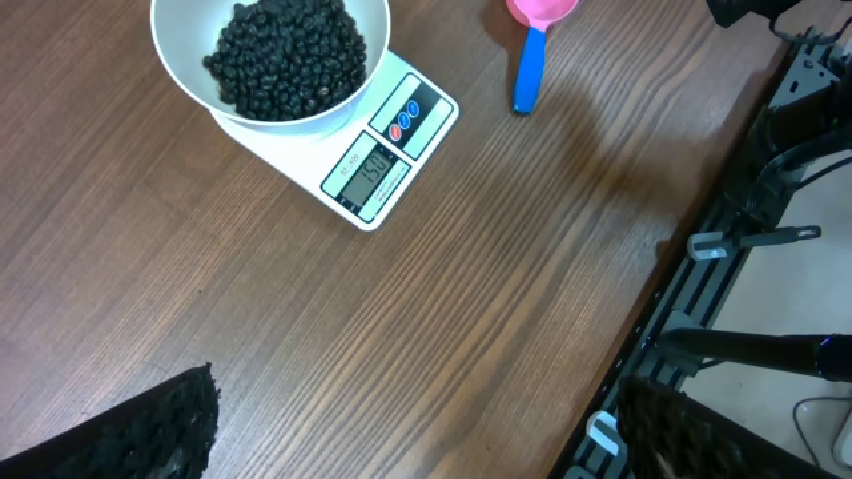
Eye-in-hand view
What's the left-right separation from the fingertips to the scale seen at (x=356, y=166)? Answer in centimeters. Left: 6.3 centimetres
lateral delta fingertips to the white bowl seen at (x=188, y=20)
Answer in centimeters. Left: 18.3 centimetres
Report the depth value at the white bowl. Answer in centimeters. 32.8 centimetres
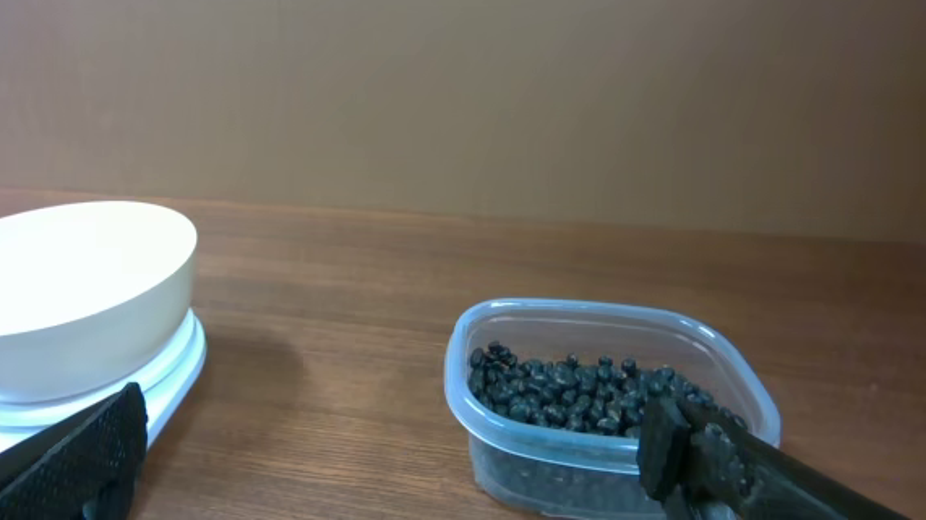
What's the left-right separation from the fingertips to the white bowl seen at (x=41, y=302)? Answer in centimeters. Left: 25.9 centimetres
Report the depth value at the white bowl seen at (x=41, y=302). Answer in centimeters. 37.3 centimetres
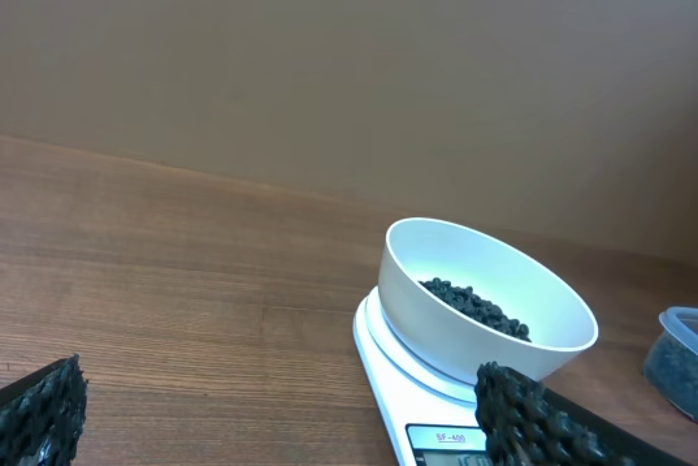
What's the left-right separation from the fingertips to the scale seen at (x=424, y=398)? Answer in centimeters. Right: 9.9 centimetres
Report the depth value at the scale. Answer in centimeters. 30.9 centimetres
